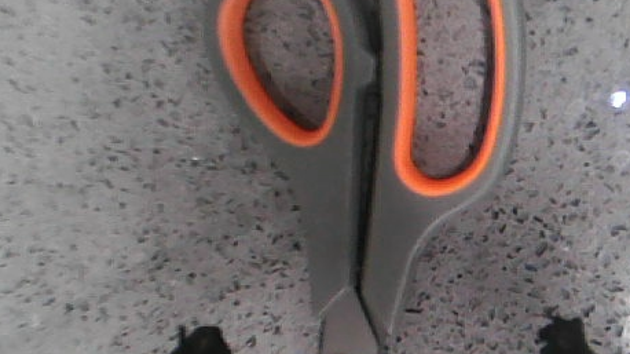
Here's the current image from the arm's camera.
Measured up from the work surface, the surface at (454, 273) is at 0.0 centimetres.
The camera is 16.9 centimetres above the work surface.
